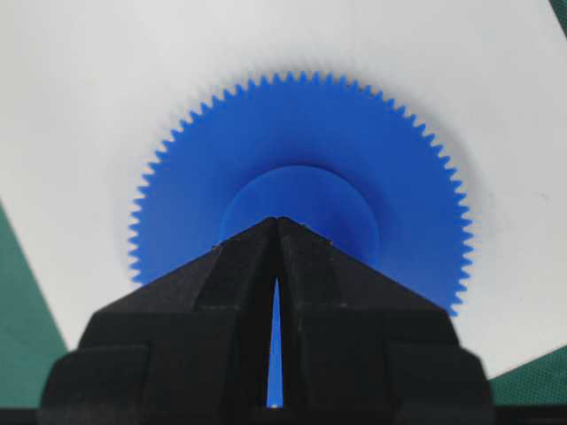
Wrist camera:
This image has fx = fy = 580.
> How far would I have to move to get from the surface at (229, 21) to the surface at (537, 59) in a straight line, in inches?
~4.7 in
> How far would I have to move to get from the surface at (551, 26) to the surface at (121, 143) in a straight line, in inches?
~6.8 in
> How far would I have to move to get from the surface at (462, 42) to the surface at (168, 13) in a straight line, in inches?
~4.6 in
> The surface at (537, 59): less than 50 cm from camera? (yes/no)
yes
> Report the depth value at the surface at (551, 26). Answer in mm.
Somewhere near 215 mm.
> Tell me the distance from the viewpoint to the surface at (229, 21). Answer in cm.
About 22.9 cm.
